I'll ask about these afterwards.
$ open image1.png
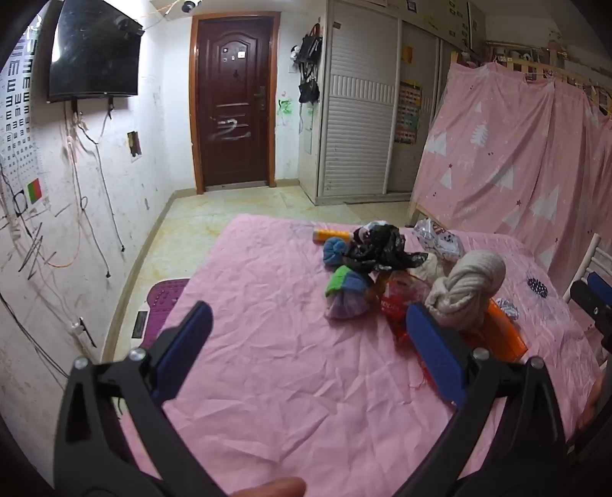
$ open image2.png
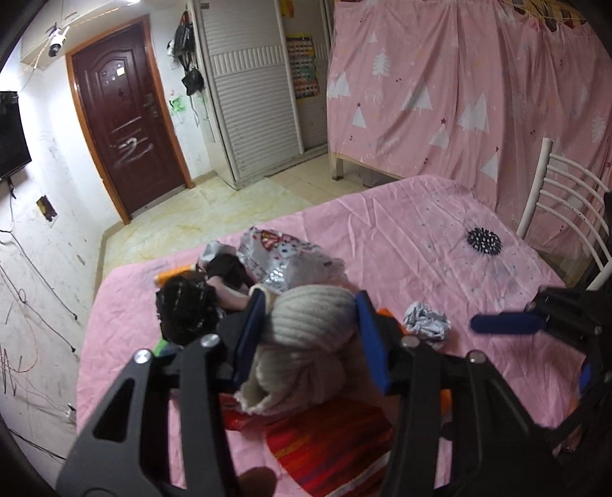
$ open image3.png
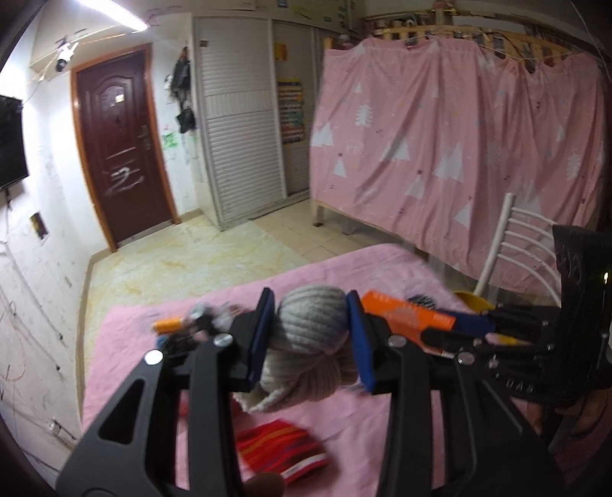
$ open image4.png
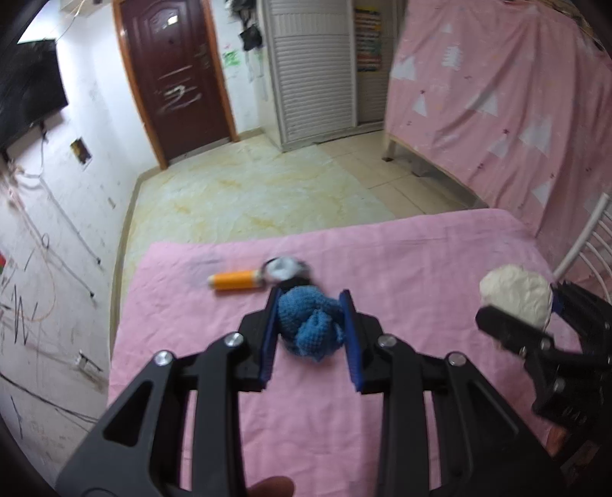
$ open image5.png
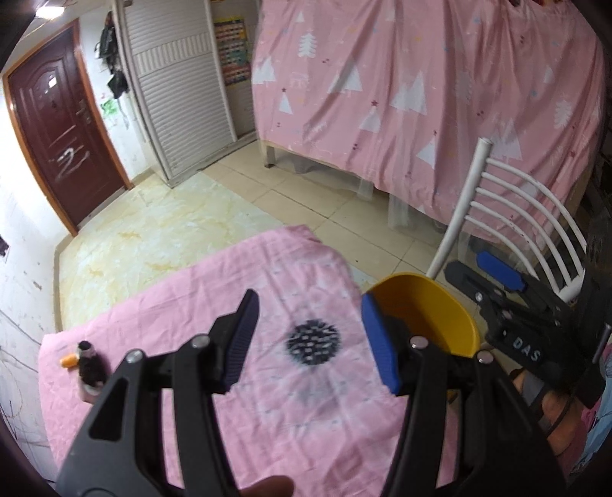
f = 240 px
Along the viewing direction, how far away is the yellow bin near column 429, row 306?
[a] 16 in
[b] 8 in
a
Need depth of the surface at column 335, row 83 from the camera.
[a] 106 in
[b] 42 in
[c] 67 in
b
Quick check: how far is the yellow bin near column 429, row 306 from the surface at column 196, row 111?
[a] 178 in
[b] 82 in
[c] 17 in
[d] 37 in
b
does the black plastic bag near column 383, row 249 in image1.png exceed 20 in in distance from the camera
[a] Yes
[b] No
b
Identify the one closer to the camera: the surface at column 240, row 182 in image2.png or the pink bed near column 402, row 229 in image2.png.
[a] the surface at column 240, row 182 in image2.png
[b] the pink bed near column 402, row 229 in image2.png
b
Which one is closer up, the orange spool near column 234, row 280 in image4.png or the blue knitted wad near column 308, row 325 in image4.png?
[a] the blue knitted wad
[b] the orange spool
a
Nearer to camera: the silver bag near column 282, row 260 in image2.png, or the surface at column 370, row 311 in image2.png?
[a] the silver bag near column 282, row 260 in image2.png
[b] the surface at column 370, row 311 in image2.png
b
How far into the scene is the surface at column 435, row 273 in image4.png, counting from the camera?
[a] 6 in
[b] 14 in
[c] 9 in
c
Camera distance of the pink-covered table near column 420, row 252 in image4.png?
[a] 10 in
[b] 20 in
a
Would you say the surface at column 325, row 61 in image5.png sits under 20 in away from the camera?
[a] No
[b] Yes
a
